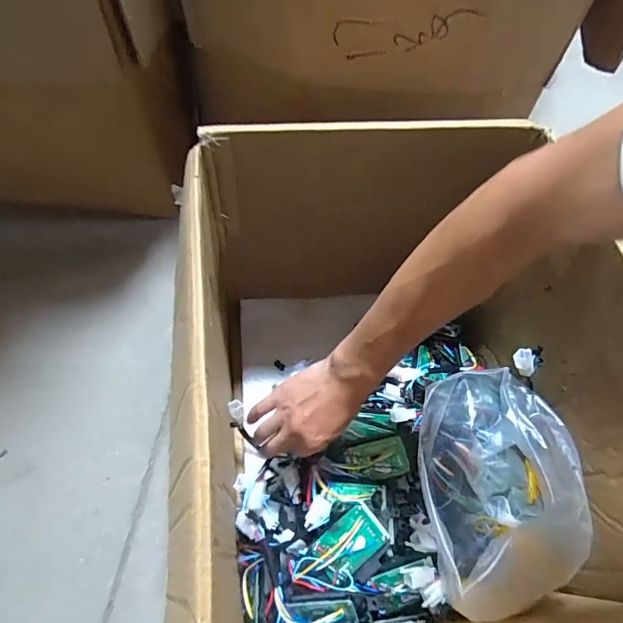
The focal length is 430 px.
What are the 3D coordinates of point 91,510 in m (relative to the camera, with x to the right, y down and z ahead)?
(-0.308, 0.277, 0.597)

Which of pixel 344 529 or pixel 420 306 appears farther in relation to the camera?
pixel 344 529

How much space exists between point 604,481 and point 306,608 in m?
0.349

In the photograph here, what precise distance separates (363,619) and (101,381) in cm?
51.7

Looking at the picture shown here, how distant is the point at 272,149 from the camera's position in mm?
580

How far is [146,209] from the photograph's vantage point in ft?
2.688

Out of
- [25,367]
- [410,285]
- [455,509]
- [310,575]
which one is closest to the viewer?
[410,285]

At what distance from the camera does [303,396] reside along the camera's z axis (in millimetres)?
484

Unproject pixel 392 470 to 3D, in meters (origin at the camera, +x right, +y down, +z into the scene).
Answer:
(0.103, 0.202, 0.543)

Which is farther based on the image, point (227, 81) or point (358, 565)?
point (227, 81)

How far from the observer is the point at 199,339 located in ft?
1.071

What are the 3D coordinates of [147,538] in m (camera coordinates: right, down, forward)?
(-0.226, 0.313, 0.588)

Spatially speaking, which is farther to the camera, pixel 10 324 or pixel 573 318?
pixel 10 324

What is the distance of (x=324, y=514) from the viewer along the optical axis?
0.505 meters

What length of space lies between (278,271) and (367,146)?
26.8cm

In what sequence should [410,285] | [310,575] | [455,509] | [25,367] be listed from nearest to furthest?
[410,285]
[310,575]
[455,509]
[25,367]

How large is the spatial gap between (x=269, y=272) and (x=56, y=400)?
1.292ft

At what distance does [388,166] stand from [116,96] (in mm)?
399

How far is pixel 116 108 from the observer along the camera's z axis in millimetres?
627

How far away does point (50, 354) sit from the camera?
0.692 metres

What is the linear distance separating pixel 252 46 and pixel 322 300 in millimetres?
410

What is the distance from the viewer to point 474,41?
607mm

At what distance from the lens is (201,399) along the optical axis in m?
0.305
